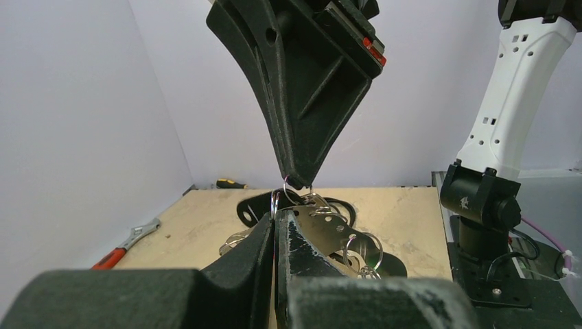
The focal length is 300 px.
distance camera to the surface at (283, 96) (centimeters):
15.5
depth reading for the surface at (163, 47) (centimeters):
81.7
depth reading for the surface at (240, 114) (centimeters):
83.0
viewer distance to the surface at (415, 199) (centimeters):
64.4
